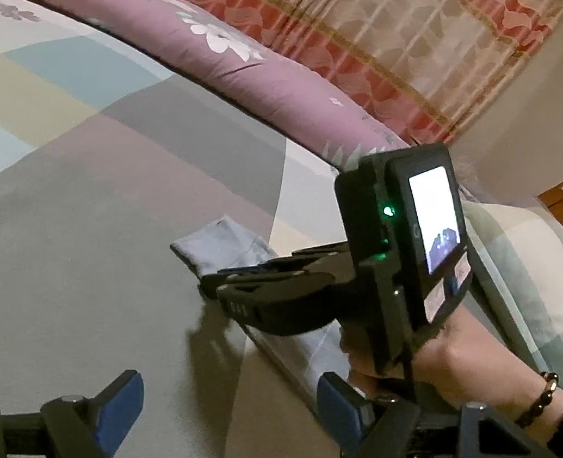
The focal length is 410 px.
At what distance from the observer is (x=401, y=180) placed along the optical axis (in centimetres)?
16.3

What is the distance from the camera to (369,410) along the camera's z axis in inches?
4.03

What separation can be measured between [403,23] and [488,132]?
2.879 feet

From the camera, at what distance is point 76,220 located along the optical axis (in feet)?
0.912

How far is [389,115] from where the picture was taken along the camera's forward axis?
2307mm

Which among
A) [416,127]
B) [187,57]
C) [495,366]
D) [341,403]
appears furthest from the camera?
[416,127]

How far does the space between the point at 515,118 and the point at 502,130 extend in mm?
132

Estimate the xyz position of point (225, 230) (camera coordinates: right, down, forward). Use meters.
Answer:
(-0.054, 0.001, 0.388)

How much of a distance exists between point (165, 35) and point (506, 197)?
1945mm

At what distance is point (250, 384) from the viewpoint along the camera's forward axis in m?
0.264

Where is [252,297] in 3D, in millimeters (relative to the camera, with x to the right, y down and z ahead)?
(-15, 35, 210)

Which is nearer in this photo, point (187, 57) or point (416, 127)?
point (187, 57)

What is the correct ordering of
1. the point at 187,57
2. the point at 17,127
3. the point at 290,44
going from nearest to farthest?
the point at 17,127, the point at 187,57, the point at 290,44

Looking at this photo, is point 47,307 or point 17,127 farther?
point 17,127

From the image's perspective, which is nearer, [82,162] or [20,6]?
[82,162]

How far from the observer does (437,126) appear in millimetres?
2306

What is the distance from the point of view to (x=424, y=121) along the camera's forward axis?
2.307 meters

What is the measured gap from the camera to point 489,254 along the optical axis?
2.458 ft

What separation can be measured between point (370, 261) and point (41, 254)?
0.209 metres

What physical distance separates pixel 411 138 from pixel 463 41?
710mm

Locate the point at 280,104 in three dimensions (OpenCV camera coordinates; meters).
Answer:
(0.002, -0.231, 0.727)

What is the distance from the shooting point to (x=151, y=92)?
1.794 feet

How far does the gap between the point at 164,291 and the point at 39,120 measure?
0.750 feet
